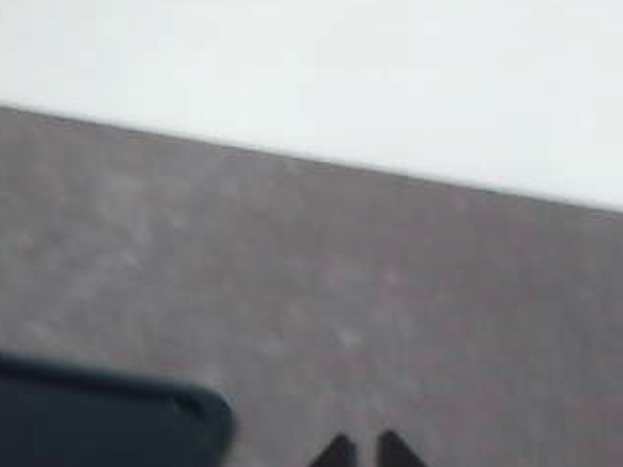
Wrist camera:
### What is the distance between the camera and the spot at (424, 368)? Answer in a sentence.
The distance between the lens and the spot at (424, 368) is 0.476 m.

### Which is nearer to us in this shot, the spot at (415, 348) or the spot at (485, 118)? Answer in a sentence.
Comparing the spot at (415, 348) and the spot at (485, 118), the smaller distance from the camera belongs to the spot at (415, 348).

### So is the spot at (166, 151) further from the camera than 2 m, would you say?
no

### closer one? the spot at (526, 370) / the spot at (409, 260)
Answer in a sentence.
Of the spot at (526, 370) and the spot at (409, 260), the camera is closer to the spot at (526, 370).

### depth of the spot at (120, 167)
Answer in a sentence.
The spot at (120, 167) has a depth from the camera of 0.688 m.

